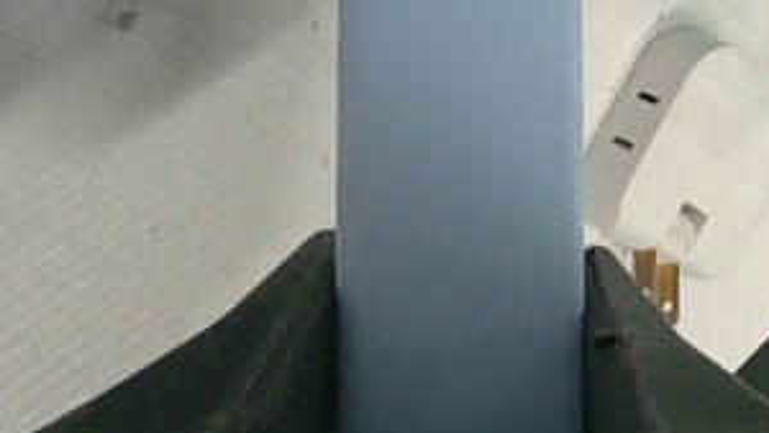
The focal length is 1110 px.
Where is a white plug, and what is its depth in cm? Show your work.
Pixel: (690, 149)
Edges: (641, 250), (740, 53)
Span in pixels = √((740 − 641)² + (250 − 53)²) = 220 px
Physical span ≈ 5.6 cm
Depth = focal length × physical span ÷ span in pixels = 1110 × 5.6 ÷ 220 = 28.3 cm
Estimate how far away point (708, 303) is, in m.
0.345
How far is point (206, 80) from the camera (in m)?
0.198
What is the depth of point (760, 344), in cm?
37.9
